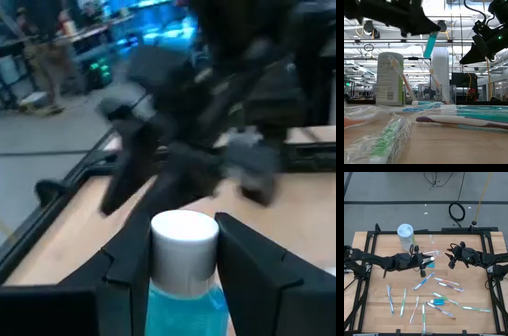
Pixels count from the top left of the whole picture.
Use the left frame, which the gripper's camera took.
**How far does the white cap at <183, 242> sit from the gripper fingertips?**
2.0 centimeters

